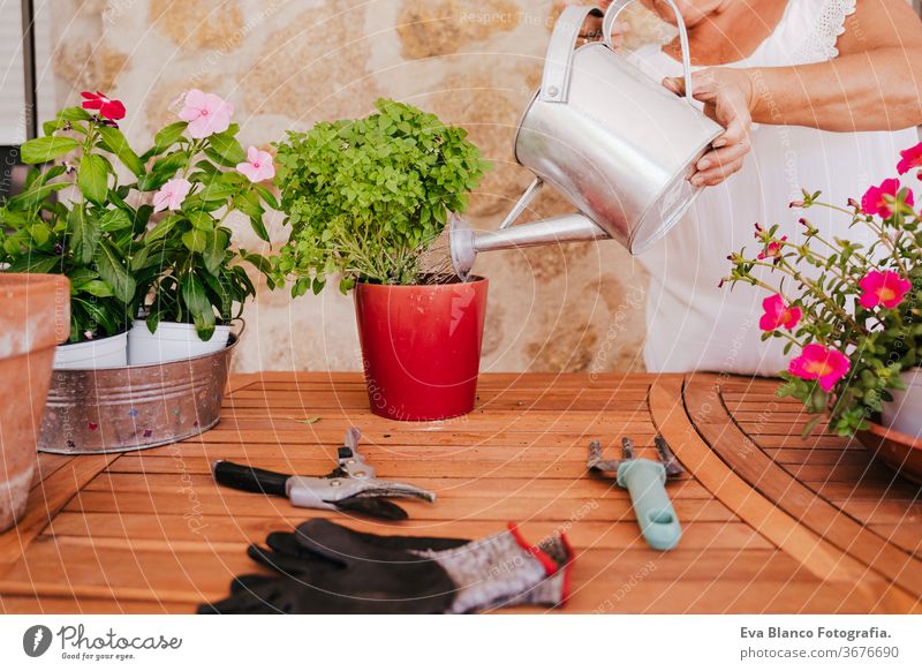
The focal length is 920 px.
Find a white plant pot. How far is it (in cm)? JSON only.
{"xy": [171, 342], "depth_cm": 92.9}
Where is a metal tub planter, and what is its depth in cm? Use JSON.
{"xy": [135, 404], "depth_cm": 89.1}
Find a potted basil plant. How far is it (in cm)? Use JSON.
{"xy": [386, 248], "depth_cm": 104.0}
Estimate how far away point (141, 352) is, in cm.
93.4
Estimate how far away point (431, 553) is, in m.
0.70
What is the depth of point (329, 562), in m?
0.69
